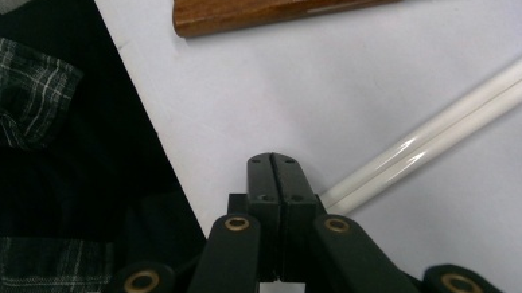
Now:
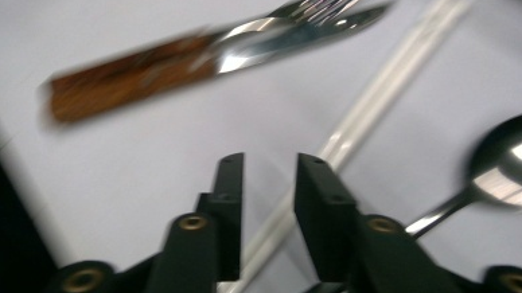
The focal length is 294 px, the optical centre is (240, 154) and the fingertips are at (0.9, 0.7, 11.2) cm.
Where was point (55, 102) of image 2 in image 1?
[179, 10]
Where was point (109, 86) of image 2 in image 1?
out of view
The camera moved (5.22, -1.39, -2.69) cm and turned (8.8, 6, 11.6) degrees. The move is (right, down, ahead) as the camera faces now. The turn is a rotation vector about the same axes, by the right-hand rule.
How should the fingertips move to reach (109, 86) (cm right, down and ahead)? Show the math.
Match in image 1: out of view, so can't triangulate
Estimated depth ≈ 15.6 cm
Right of the camera = (x − centre x) × depth / focal length = (109 − 240) × 15.6 / 294 = -7.0 cm
Down from the camera = (y − centre y) × depth / focal length = (86 − 154) × 15.6 / 294 = -3.6 cm
Offset = (right, down, depth) − fingertips = (-7.0, -3.6, 15.6) − (0.9, 0.7, 11.2) = (-7.9, -4.3, 4.4) cm
Between the fingers? no
